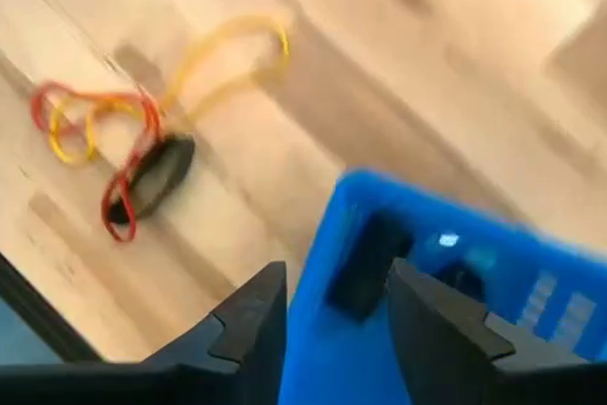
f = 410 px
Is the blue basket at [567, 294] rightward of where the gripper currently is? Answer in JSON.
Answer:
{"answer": true}
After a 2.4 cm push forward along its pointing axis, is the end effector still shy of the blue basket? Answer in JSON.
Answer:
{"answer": true}
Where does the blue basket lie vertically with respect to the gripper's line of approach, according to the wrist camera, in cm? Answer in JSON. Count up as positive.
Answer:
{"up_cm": -3.7}
